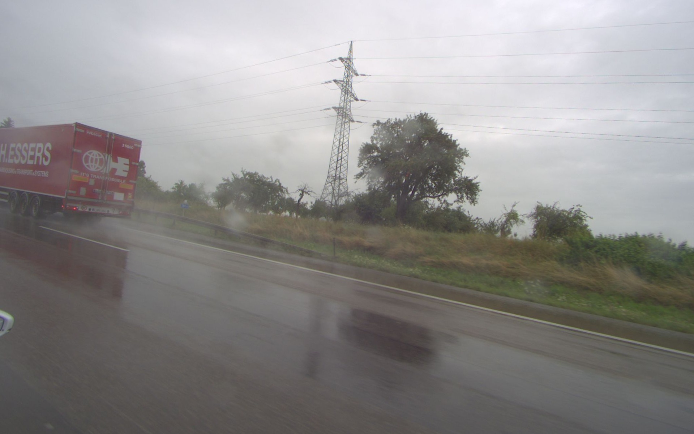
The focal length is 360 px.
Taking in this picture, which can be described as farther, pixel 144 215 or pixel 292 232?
pixel 292 232

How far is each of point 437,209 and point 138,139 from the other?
52981 millimetres

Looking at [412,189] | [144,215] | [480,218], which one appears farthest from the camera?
[480,218]

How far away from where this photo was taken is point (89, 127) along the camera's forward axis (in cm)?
1238

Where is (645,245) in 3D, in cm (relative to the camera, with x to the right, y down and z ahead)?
(1260, 78, 1517)

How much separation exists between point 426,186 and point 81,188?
36915mm

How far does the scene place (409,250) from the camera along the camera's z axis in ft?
57.1

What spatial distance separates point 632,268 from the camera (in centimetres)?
1407

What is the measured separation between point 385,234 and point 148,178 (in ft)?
38.7

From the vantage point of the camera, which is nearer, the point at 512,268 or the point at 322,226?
the point at 512,268

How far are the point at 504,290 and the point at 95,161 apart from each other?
16.0 metres

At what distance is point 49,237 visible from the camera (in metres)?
13.0

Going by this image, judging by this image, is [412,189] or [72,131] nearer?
[72,131]

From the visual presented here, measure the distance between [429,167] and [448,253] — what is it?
21.0 meters

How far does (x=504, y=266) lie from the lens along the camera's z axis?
49.8 feet

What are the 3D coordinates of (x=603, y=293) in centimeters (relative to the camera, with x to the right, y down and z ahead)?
(942, 239, 1320)

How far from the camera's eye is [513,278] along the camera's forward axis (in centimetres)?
1470

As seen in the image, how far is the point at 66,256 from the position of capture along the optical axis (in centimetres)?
1352

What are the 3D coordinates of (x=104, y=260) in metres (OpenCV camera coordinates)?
(-9.90, 1.34, 14.46)

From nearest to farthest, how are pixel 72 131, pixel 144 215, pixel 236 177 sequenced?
1. pixel 72 131
2. pixel 144 215
3. pixel 236 177

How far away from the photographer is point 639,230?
15935mm

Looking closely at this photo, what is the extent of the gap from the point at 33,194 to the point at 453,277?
1862 centimetres

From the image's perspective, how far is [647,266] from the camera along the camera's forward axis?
45.9 ft
